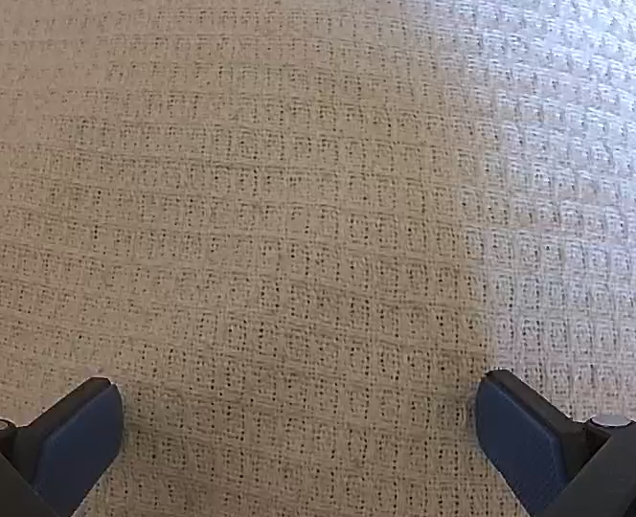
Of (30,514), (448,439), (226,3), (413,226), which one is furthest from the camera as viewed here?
(226,3)

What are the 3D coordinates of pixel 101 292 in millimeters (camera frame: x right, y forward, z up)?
(-56, 179, -9)

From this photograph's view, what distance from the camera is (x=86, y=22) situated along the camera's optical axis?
216 mm

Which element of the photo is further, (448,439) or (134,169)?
(134,169)

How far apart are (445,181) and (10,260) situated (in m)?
0.120

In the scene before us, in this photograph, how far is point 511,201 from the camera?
0.573ft

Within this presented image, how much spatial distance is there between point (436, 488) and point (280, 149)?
3.72 inches

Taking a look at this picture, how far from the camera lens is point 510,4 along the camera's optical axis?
0.198 meters

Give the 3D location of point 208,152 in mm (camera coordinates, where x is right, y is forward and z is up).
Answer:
(-29, 189, 28)

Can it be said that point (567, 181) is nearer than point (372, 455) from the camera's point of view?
No

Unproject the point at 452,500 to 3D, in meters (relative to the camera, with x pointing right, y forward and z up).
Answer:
(0.029, 0.145, -0.052)

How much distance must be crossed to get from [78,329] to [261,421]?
2.15 inches

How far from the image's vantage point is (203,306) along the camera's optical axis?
0.172m

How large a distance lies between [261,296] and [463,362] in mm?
50

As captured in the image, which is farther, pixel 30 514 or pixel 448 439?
pixel 448 439

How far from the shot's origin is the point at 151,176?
189 millimetres

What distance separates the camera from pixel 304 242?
17.5cm

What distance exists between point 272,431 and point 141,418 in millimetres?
32

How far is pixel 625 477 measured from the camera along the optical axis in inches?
3.09

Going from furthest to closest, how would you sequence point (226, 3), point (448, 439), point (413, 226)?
point (226, 3) > point (413, 226) > point (448, 439)

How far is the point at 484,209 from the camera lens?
0.174m

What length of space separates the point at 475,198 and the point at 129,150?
9.5 centimetres

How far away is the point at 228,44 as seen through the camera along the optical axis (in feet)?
0.663
